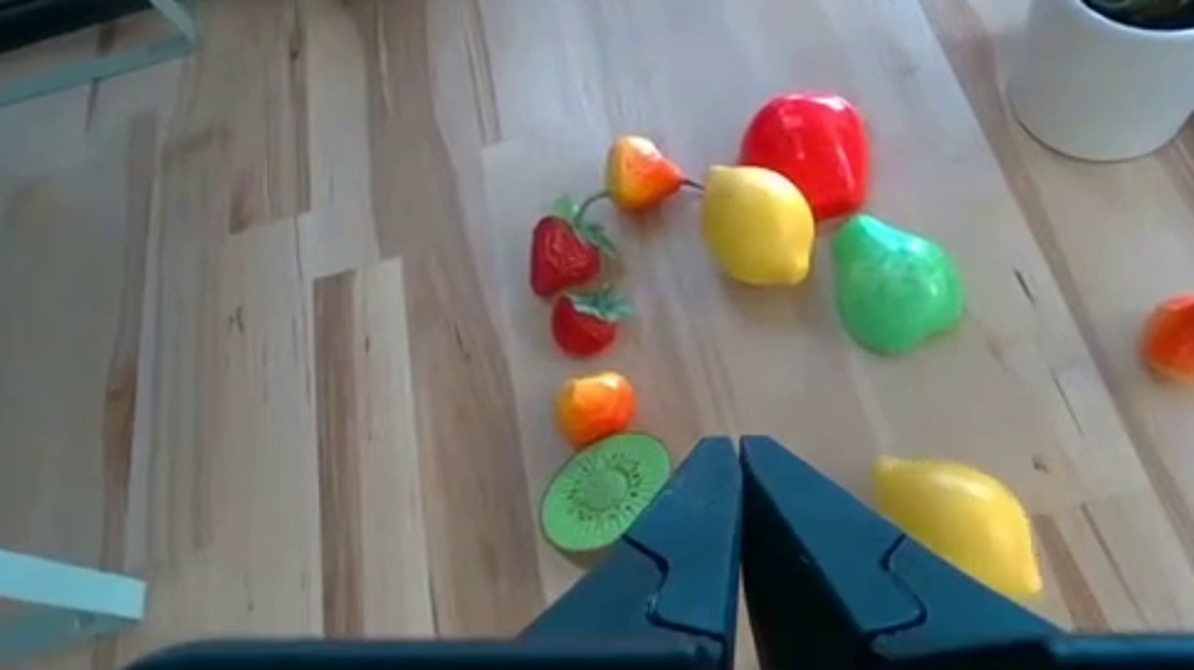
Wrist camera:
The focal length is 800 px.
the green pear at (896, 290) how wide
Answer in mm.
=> That'd be about 48mm.
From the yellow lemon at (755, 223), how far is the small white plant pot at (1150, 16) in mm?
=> Close to 157mm.
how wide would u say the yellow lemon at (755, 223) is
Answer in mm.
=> It's about 45mm across.
